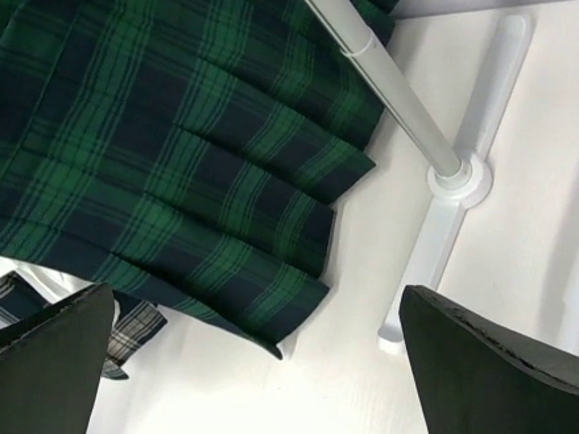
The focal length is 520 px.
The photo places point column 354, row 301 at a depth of 41.9 cm.
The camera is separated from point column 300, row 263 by 43.2 cm.
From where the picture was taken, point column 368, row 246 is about 42.9 cm away.
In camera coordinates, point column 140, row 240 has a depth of 34.2 cm.
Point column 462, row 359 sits 11.5 cm from the camera.
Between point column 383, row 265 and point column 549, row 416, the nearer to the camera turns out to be point column 549, row 416.
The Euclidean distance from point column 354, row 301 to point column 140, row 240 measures 17.7 cm.
